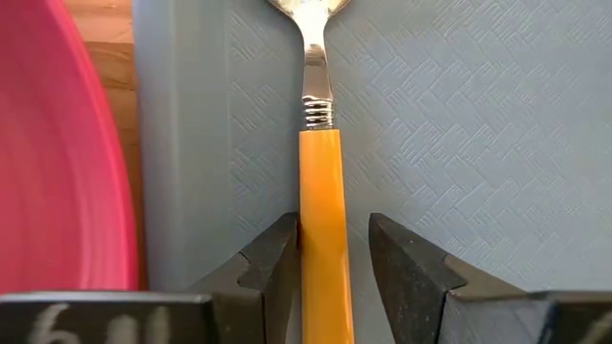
How far apart are the spot at (409, 187) and the spot at (430, 231) in real space, point to point?
A. 0.065 meters
B. 0.020 meters
C. 0.036 meters
D. 0.118 meters
-> B
Judging from the image, how far is the spot at (568, 184) from the spot at (241, 262)?
A. 0.267 meters
B. 0.140 meters
-> B
Which sits closer to the camera, the spot at (409, 187) or the spot at (174, 311), in this frame?
A. the spot at (174, 311)
B. the spot at (409, 187)
-> A
Could you estimate how far the spot at (241, 262) is from the camera?
A. 0.070 meters
B. 0.130 meters
C. 0.037 meters
D. 0.020 meters
-> A
Is the spot at (89, 211) or is the spot at (291, 199) the farther one from the camera?
A. the spot at (89, 211)
B. the spot at (291, 199)
-> B
Estimate how far from the lens the spot at (430, 231) is.
A. 0.061 meters
B. 0.121 meters
C. 0.031 meters
D. 0.240 meters
-> B
